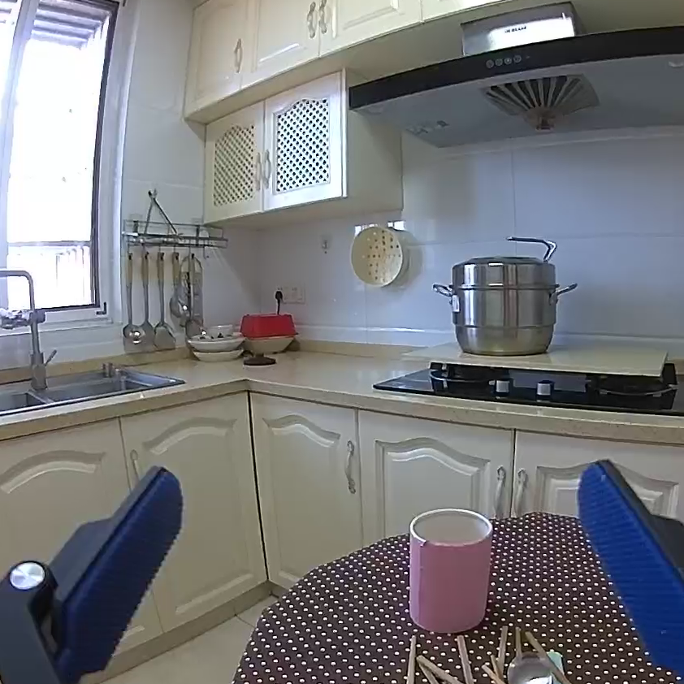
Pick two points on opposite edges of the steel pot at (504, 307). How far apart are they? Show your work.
Physical size ≈ 33.1 cm
Edge pixels: (452, 322), (574, 285)
Apparent size = √((574 − 452)² + (322 − 285)²) = 127 px
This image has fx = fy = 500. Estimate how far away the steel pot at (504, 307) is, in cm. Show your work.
Depth = focal length × physical size / apparent size = 500 × 33.1 / 127 = 130.3 cm
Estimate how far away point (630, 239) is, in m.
1.30
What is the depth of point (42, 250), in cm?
147.7
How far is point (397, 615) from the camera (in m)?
0.47
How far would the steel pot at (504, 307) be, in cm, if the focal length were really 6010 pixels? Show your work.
Depth = focal length × physical size / apparent size = 6010 × 33.1 / 127 = 1566.4 cm
